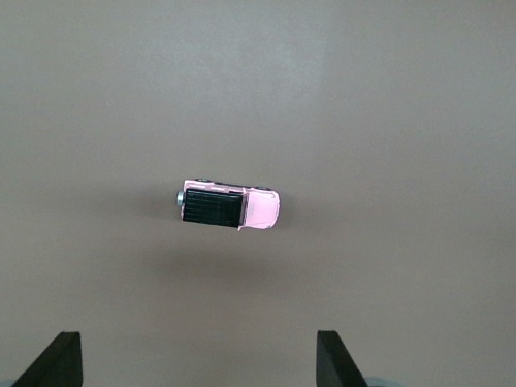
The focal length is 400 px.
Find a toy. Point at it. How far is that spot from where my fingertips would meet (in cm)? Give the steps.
Where the fingertips would meet: at (200, 339), depth ≈ 16.4 cm
Toy: at (206, 201), depth ≈ 48.4 cm
Forward = object depth - fingertip depth = 48.4 - 16.4 = 32.0 cm
Right of the fingertips ≈ -1.2 cm
Down from the fingertips ≈ -4.6 cm
Straight-line distance = √(forward² + right² + down²) = √(32.0² + (-1.2)² + (-4.6)²) = 32.4 cm
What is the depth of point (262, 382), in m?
0.58
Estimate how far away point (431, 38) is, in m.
0.51
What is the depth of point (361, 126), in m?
0.53
